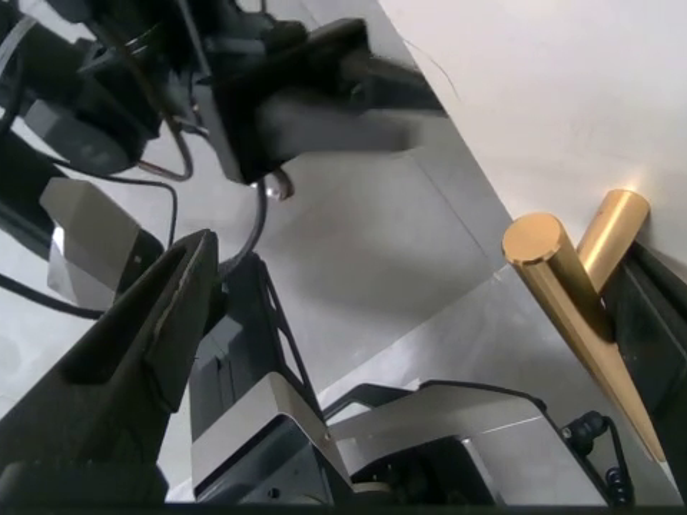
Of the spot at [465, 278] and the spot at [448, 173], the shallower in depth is the spot at [448, 173].
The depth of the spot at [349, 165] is 0.709 m.
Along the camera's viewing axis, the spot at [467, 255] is 0.857 m out.
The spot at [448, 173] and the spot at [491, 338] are 0.306 m apart.
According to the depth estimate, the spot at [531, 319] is 0.802 m from the camera.
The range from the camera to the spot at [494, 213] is 0.801 m.
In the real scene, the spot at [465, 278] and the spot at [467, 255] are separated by 0.060 m, point to point.
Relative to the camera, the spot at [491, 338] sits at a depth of 0.825 m.
